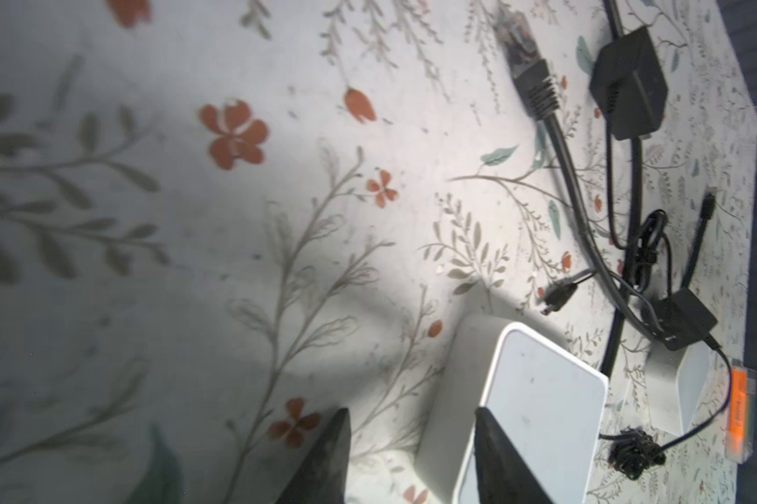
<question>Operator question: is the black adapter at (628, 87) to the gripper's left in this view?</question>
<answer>no</answer>
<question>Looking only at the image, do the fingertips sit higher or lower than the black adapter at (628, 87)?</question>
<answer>lower</answer>
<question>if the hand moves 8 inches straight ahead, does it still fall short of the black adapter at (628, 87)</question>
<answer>no</answer>
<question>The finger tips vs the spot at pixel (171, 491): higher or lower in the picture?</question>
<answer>higher</answer>
